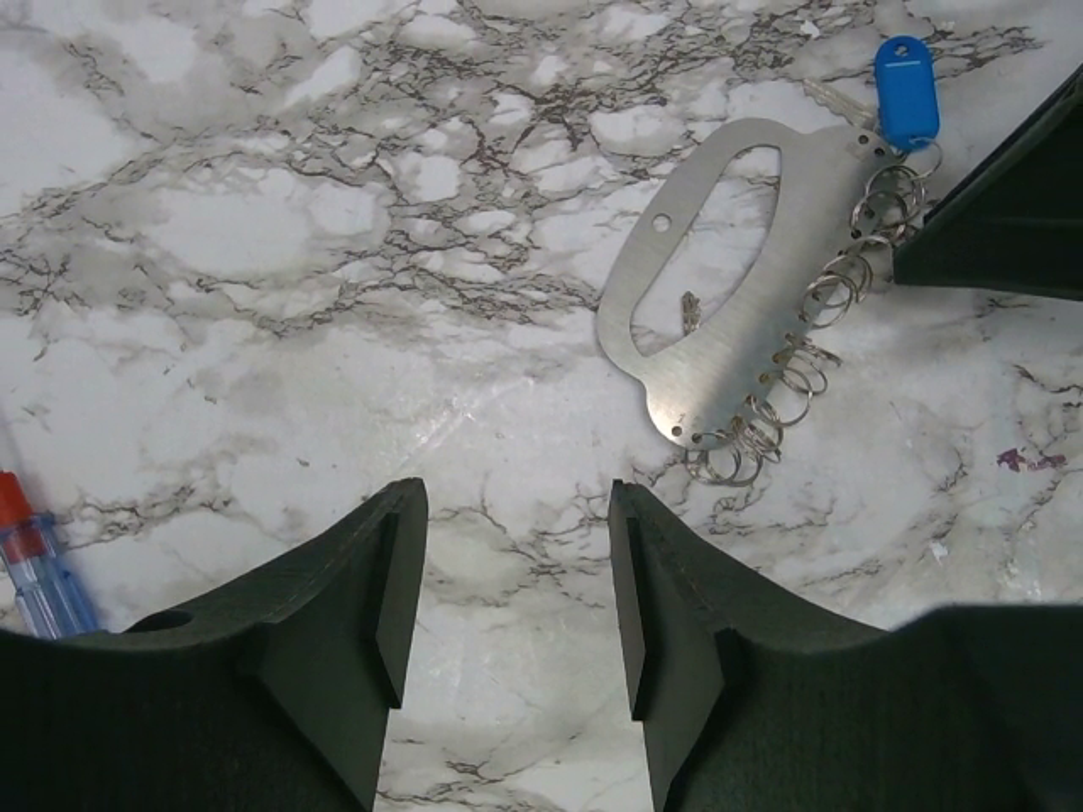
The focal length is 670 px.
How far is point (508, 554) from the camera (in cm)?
28.4
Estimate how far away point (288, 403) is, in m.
0.299
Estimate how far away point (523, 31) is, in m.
0.295
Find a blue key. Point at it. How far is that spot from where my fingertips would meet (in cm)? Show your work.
Where the fingertips would meet: at (516, 498), depth ≈ 14.9 cm
Blue key: at (907, 109), depth ≈ 26.7 cm
Forward = object depth - fingertip depth = 26.7 - 14.9 = 11.8 cm
Right of the fingertips ≈ 15.4 cm
Down from the fingertips ≈ -14.3 cm
Distance = √(forward² + right² + down²) = √(11.8² + 15.4² + (-14.3)²) = 24.1 cm
